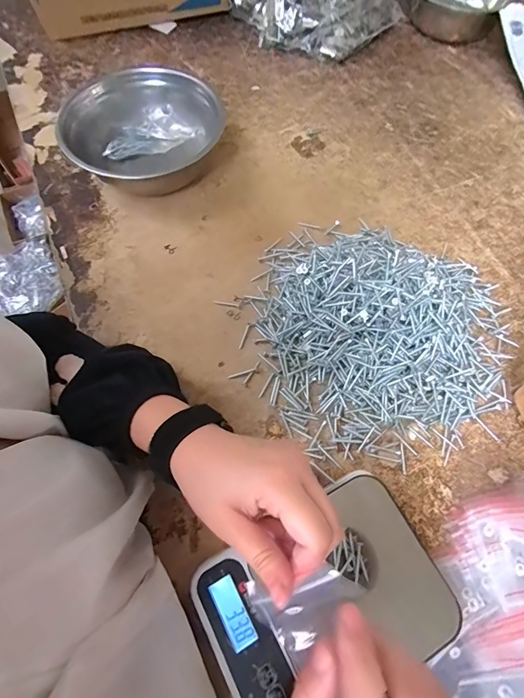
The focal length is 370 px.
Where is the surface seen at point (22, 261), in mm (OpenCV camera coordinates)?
(-775, -284, 1203)

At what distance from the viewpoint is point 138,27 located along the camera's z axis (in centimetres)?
65.5

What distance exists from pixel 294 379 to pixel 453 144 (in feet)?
1.483

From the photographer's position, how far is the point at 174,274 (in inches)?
18.07

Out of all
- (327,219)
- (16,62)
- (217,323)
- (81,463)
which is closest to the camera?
(81,463)

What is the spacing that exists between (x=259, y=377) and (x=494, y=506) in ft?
0.859

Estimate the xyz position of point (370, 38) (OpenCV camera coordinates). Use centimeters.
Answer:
(18.9, -54.1, 64.7)

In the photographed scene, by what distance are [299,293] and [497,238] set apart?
0.969 feet

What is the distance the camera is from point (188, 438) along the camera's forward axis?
257 mm

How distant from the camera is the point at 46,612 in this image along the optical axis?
0.190m

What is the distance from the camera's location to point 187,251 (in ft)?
1.550

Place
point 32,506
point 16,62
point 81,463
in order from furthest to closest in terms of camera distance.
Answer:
1. point 16,62
2. point 81,463
3. point 32,506

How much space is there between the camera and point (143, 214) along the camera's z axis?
485mm

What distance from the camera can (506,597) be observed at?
0.329 metres

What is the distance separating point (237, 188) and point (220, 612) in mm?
488

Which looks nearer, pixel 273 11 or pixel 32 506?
pixel 32 506

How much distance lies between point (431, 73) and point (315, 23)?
0.211m

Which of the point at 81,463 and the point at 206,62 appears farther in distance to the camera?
the point at 206,62

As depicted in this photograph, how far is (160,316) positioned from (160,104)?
32.5 centimetres

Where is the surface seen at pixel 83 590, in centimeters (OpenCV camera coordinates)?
(-10.0, 13.5, 20.8)

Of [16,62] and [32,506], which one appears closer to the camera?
[32,506]

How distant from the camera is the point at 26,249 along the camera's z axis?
1218 millimetres

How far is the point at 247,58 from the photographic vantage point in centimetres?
63.3
